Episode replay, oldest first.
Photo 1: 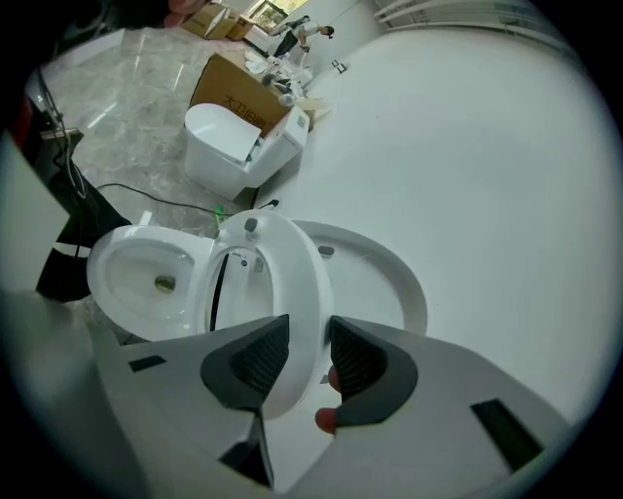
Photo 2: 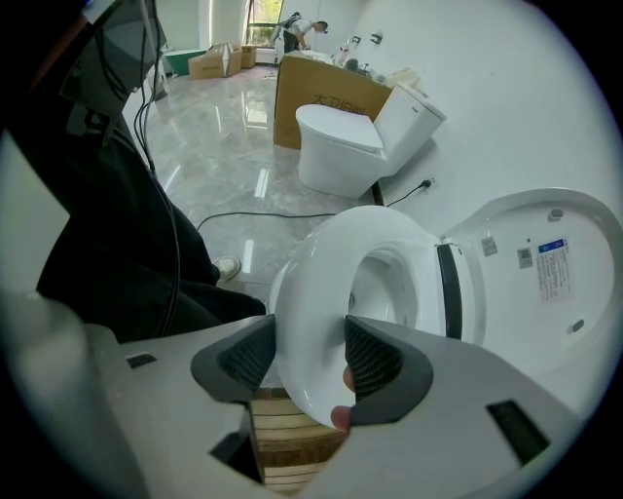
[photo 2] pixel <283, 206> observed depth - 854 mm
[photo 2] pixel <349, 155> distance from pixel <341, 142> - 93 mm
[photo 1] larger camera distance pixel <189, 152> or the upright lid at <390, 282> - Pixel <189, 152>
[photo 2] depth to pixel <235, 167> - 864 mm
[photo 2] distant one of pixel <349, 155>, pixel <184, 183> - Pixel <184, 183>
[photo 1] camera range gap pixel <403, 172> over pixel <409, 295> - 130 mm
